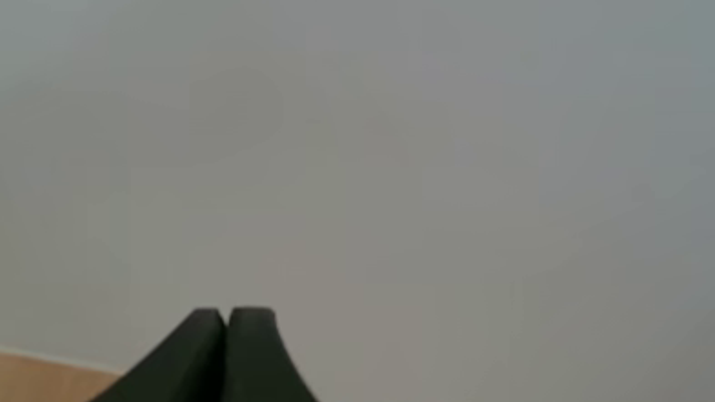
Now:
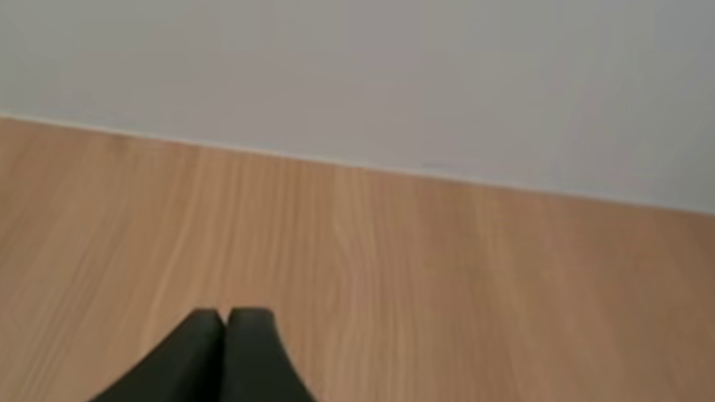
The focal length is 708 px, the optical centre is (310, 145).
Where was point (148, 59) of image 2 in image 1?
[159, 314]
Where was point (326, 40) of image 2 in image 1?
[337, 309]
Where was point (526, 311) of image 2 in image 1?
out of view
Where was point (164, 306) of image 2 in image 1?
out of view
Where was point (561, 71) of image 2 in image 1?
[583, 345]
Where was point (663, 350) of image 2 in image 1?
out of view
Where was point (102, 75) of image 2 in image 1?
[115, 325]
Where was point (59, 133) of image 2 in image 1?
[72, 377]
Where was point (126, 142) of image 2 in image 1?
hidden
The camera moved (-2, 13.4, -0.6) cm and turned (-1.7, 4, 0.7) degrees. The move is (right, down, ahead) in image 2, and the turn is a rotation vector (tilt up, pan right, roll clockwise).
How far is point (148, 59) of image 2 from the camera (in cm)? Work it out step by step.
Same point in image 1: (159, 314)
Lens distortion: small
Without the rotation = (159, 314) rotated by (1.7, -4, -0.7) degrees = (110, 297)
Parallax in y = 297 − 59 = 238 px
Pixels from centre = 297 − 145 = 152 px
Depth = (focal length × move down − pixels from centre × move ahead) / parallax = (708 × 13.4 − 152 × (-0.6)) / 238 = (9487.2 − (-91.2)) / 238 = 9578.4 / 238 = 40.2 cm
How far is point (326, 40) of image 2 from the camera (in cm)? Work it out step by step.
Same point in image 1: (337, 309)
Lens distortion: small
Without the rotation = (337, 309) rotated by (1.7, -4, -0.7) degrees = (289, 287)
Parallax in y = 287 − 40 = 247 px
Pixels from centre = 287 − 145 = 142 px
Depth = (focal length × move down − pixels from centre × move ahead) / parallax = (708 × 13.4 − 142 × (-0.6)) / 247 = (9487.2 − (-85.2)) / 247 = 9572.4 / 247 = 38.8 cm
